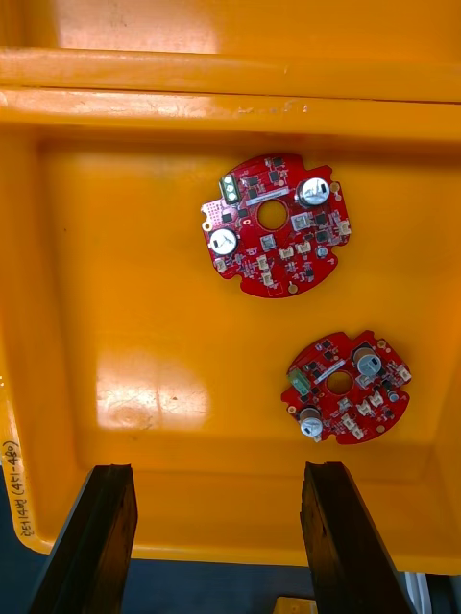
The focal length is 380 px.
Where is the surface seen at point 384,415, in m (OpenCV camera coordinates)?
(0.123, 0.089, 0.283)

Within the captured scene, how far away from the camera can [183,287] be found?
26.7 cm

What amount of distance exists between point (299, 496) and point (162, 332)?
0.178 metres

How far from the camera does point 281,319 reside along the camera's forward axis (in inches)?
10.79

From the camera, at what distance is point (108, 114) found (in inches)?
6.76

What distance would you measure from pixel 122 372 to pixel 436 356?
239mm

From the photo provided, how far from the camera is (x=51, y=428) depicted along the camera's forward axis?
0.278 m

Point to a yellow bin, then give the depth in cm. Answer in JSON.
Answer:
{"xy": [116, 288], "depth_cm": 26.9}

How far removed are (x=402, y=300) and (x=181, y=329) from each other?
160mm

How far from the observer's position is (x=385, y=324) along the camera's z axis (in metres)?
0.273

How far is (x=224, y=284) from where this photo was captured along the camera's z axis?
0.872ft

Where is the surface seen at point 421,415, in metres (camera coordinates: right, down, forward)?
(0.160, 0.095, 0.300)

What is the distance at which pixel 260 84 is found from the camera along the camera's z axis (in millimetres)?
166

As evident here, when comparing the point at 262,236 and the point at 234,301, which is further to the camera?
the point at 234,301

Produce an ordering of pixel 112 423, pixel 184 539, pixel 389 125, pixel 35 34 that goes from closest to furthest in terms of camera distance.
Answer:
pixel 389 125
pixel 35 34
pixel 184 539
pixel 112 423

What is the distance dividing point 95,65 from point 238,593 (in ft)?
5.833

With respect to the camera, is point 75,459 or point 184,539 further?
point 75,459

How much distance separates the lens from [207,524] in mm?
284
